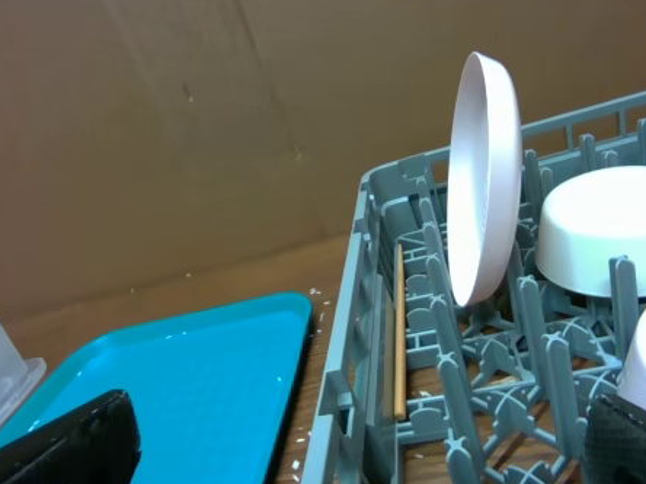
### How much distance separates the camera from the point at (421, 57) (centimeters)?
About 53.5 centimeters.

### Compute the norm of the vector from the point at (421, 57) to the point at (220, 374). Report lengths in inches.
About 16.0 inches.

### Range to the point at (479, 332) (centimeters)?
About 36.0 centimeters.

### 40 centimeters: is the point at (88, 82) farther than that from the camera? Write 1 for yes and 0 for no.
1

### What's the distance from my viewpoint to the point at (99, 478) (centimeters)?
About 8.6 centimeters.

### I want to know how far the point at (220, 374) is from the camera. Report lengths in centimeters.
About 45.5 centimeters.

